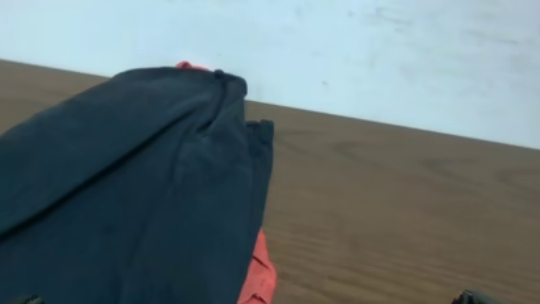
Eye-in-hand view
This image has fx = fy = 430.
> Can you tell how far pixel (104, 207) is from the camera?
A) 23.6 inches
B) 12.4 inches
B
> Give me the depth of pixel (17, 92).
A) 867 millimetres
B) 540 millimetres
B
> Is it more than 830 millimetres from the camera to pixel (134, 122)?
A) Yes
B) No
B
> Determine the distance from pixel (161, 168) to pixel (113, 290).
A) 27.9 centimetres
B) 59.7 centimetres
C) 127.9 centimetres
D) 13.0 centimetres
D
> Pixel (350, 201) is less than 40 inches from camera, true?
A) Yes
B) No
A
